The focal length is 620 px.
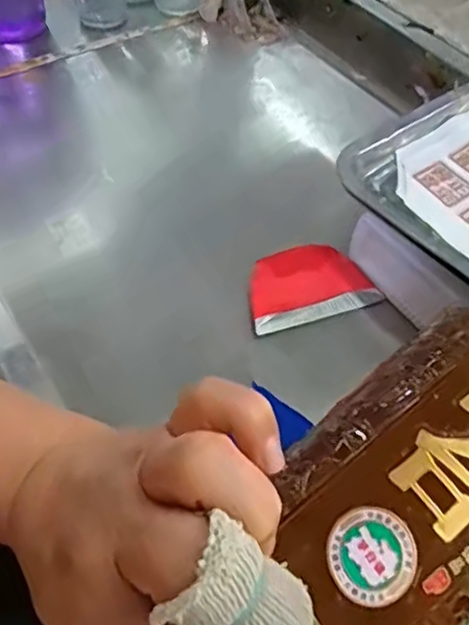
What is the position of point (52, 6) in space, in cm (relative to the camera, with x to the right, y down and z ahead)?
(-19.7, -33.0, 63.2)

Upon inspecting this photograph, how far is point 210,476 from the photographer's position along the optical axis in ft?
0.604

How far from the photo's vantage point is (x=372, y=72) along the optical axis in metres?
0.639

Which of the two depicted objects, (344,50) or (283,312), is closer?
(283,312)

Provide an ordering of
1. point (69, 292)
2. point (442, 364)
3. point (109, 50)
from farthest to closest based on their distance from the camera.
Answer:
1. point (69, 292)
2. point (109, 50)
3. point (442, 364)

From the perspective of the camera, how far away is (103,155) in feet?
2.313

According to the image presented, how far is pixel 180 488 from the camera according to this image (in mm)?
186

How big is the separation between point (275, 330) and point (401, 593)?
214 millimetres

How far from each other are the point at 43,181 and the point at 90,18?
0.629ft

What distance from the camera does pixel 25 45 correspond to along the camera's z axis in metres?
0.580

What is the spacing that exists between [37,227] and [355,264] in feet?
1.481

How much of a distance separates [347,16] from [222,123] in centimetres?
18.2

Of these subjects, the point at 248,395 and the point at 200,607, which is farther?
the point at 248,395

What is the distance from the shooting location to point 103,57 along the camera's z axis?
60.8 centimetres

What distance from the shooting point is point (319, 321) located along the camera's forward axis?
41.9cm

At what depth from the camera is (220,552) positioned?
0.170 m

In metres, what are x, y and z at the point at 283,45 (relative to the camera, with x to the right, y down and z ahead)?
(0.050, -0.275, 0.607)

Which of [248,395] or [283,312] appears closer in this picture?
[248,395]

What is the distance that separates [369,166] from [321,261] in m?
0.074

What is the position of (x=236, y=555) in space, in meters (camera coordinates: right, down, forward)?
(0.001, 0.062, 0.173)

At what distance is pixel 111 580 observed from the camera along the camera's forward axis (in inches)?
7.53

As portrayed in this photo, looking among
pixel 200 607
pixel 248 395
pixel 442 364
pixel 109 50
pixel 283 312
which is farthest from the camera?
pixel 109 50

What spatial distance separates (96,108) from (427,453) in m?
0.558
